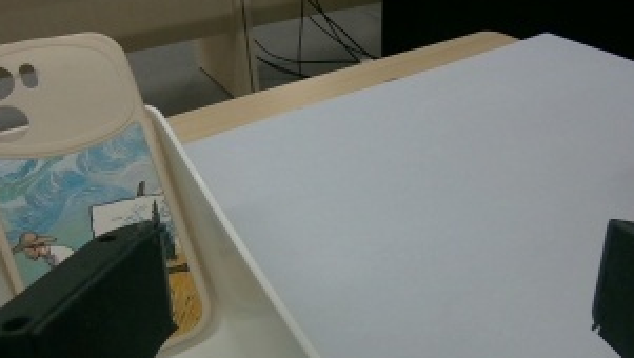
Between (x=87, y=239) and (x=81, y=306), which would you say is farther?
(x=87, y=239)

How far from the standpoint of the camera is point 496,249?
0.30 m

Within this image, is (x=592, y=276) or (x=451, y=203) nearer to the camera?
(x=592, y=276)

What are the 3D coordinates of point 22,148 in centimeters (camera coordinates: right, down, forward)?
(-14.2, -1.4, 23.0)

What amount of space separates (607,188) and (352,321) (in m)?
0.25

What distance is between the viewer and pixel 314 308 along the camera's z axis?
260mm

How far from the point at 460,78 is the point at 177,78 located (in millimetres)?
1873

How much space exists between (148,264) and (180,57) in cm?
247.6

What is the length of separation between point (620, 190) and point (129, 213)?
1.169 ft

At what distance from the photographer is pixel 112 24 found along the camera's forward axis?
1.53 meters

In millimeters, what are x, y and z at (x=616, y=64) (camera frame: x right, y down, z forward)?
(371, -143, 550)

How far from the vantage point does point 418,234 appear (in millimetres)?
311

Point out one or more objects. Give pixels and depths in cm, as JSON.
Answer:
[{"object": "cream painted phone case", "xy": [89, 199], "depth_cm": 23.3}]

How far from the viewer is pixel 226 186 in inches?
14.18

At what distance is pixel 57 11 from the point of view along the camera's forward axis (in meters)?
1.44

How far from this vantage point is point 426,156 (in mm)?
394

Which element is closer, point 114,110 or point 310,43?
point 114,110

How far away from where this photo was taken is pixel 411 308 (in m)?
0.26
